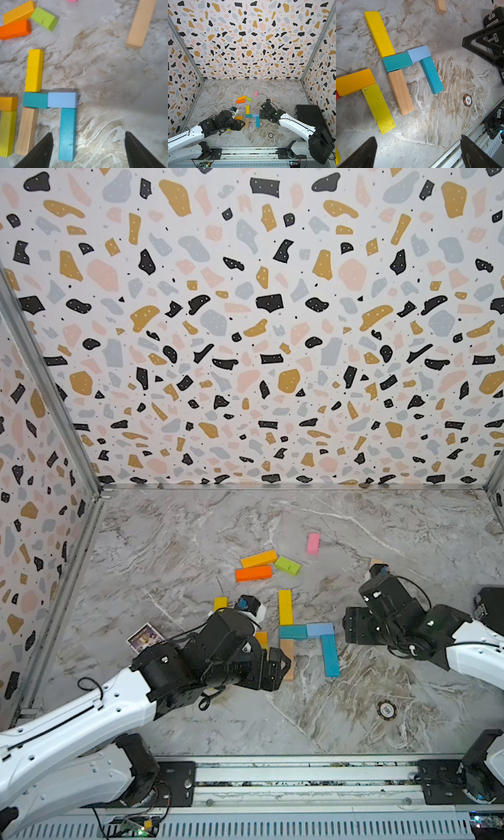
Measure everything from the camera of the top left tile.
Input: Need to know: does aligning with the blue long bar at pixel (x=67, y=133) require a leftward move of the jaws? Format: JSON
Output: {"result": true}
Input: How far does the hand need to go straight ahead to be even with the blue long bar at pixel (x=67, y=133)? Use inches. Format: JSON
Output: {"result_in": 2}
